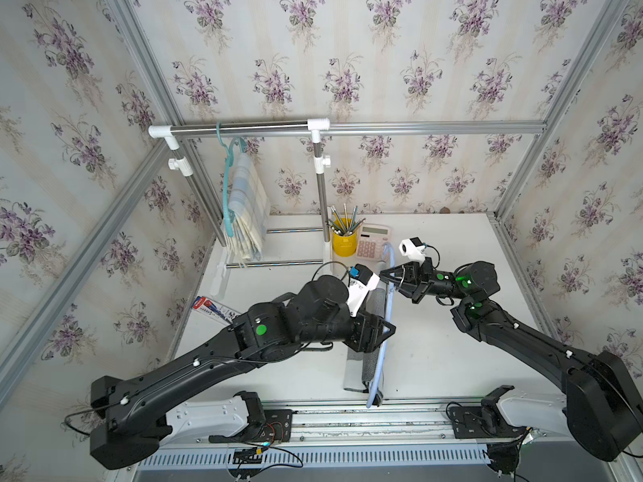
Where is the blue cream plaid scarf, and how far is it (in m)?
(249, 211), 0.849 m
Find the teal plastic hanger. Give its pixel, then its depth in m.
(230, 215), 0.775 m
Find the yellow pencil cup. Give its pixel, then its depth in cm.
(342, 246), 103.5 cm
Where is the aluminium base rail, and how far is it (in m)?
(372, 433), 0.736 m
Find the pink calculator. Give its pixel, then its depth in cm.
(371, 238), 112.1 cm
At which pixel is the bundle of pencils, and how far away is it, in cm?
(345, 224), 106.9 cm
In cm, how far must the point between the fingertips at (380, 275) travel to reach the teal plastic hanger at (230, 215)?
42.8
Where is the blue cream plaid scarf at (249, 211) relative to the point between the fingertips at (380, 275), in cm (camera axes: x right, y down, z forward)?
-35.5, -16.2, 21.0
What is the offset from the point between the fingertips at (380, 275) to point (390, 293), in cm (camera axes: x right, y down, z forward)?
1.8, 3.4, -2.3
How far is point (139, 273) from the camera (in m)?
0.812
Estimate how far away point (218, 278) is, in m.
0.986
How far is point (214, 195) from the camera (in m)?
1.170
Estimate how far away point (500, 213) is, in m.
1.257
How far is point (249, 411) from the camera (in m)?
0.634
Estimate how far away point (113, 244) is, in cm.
72.3
